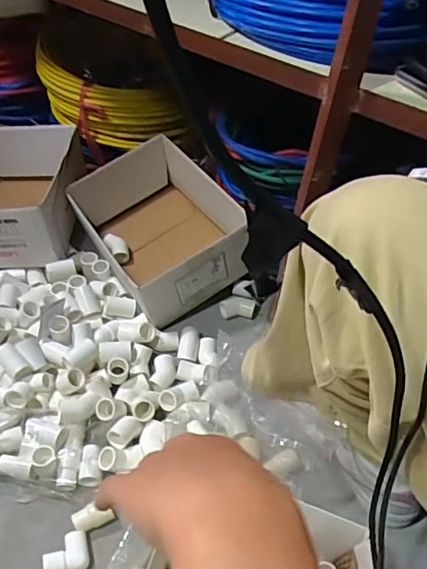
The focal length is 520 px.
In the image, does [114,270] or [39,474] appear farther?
[114,270]

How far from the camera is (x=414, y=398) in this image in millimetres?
386

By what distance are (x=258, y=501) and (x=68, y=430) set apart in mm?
562

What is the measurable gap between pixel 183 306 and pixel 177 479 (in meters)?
0.646

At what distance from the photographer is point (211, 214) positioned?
960mm

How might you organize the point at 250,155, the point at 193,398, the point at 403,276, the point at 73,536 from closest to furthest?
the point at 403,276 < the point at 73,536 < the point at 193,398 < the point at 250,155

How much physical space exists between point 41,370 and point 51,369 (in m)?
0.018

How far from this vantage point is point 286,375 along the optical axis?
0.568 m

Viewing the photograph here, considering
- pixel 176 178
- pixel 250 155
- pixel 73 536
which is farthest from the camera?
pixel 176 178

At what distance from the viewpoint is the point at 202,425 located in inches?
28.44

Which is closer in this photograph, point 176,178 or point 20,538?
point 20,538

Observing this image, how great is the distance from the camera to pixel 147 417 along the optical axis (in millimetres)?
721

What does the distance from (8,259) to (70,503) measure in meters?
0.444

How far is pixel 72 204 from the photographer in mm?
926

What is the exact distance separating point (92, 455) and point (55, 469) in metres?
0.050

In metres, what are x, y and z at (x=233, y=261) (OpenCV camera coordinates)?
(0.031, -0.036, 0.847)

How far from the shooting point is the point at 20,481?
66.8 cm

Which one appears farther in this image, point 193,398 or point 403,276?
point 193,398

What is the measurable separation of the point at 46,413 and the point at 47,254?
0.968 ft

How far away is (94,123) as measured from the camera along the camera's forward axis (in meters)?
1.049

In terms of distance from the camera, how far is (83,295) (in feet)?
2.812

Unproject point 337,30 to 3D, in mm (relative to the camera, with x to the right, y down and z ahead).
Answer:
(142, -293, 622)

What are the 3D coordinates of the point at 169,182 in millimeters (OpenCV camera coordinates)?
(-89, -202, 1044)
